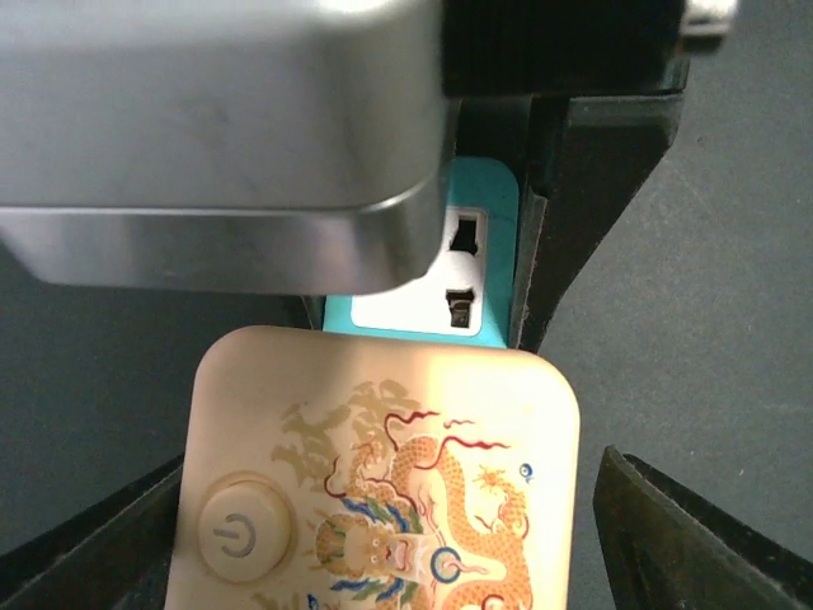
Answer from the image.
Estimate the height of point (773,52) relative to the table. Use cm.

0.0 centimetres.

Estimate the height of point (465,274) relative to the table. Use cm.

3.0 centimetres.

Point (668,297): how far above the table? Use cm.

0.0 centimetres.

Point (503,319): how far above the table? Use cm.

2.9 centimetres.

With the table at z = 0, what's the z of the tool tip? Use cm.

6.1 centimetres.

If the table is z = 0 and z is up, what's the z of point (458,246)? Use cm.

3.0 centimetres.

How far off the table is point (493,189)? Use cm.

2.9 centimetres.

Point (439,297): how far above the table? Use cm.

3.0 centimetres.

